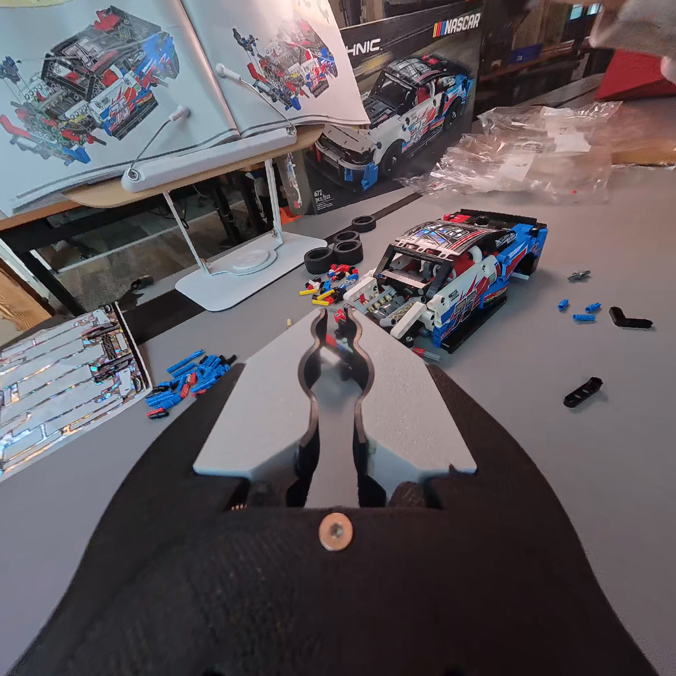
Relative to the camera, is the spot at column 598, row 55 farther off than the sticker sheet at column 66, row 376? yep
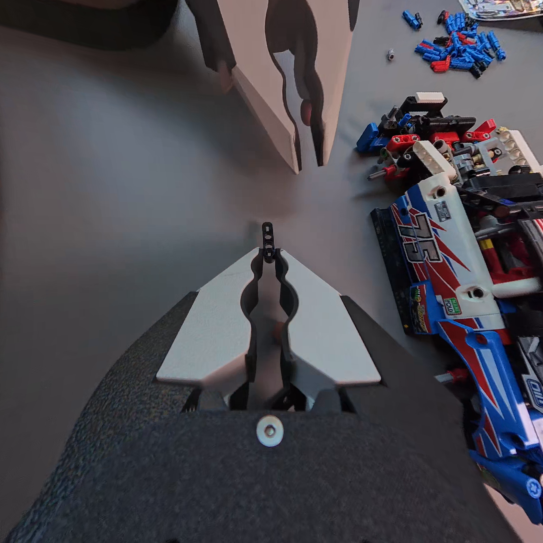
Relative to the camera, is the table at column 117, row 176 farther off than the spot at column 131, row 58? nope
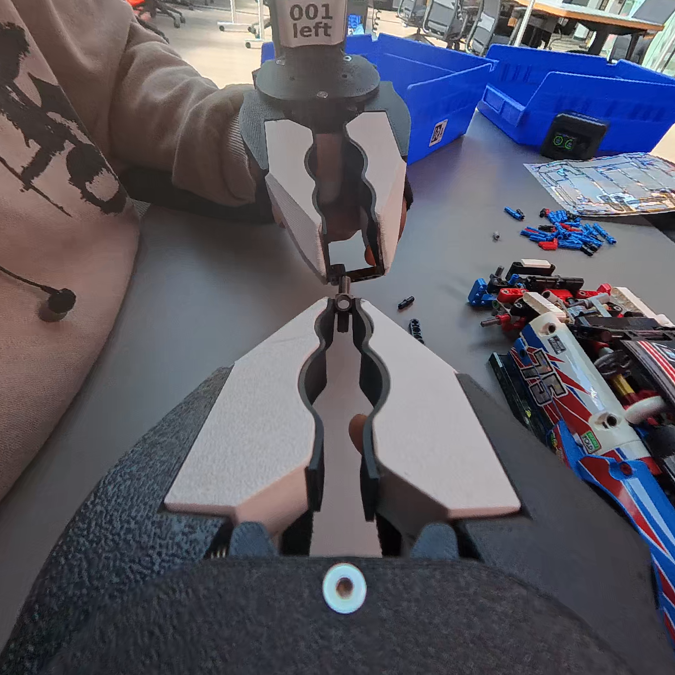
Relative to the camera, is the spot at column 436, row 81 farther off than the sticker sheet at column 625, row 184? nope
